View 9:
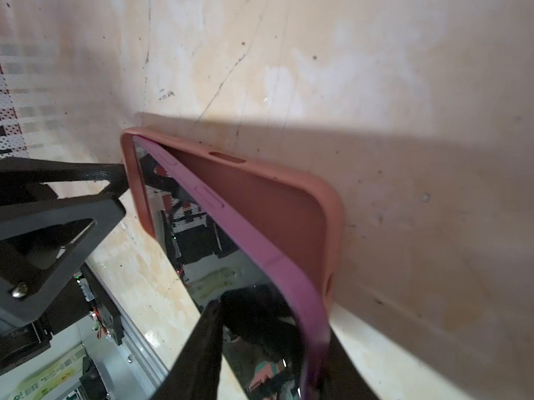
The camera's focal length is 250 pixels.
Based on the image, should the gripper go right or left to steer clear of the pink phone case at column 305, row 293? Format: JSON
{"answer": "left"}
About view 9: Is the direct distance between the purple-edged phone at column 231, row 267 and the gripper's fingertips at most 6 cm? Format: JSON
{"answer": true}
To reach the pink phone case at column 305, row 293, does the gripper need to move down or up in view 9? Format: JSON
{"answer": "up"}
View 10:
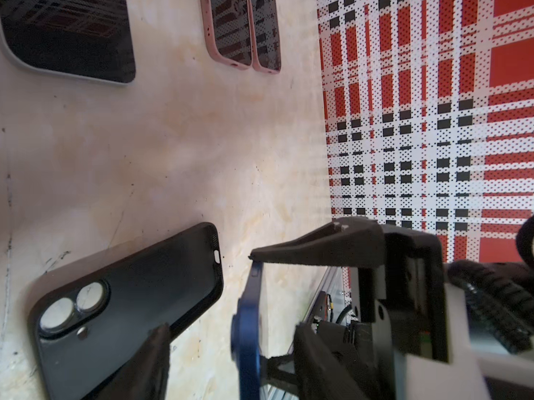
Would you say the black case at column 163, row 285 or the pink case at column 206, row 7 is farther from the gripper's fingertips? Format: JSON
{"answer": "pink case"}
